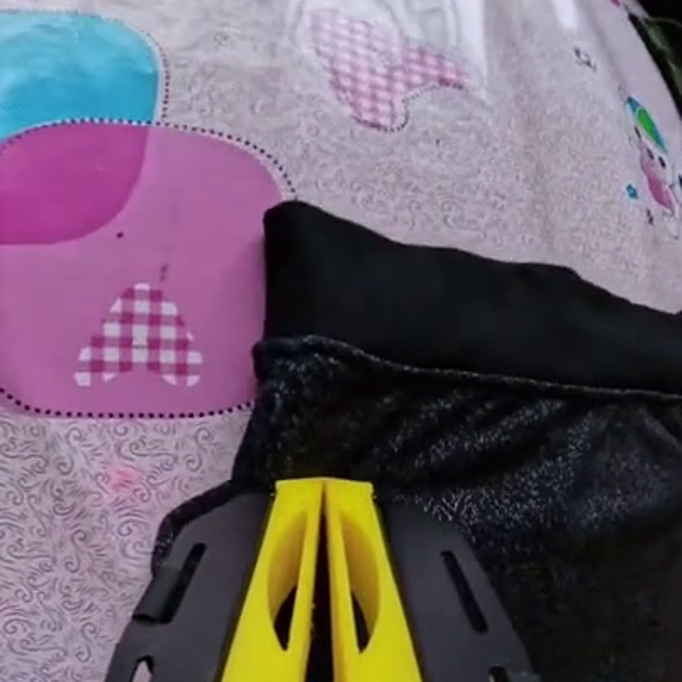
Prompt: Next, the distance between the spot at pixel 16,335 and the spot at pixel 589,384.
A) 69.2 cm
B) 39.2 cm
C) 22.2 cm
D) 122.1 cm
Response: C

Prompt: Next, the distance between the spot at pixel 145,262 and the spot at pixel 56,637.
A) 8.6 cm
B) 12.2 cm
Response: B

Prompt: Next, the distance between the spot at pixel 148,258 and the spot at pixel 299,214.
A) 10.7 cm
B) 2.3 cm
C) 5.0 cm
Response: C

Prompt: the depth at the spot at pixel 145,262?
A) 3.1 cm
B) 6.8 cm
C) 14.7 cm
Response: C

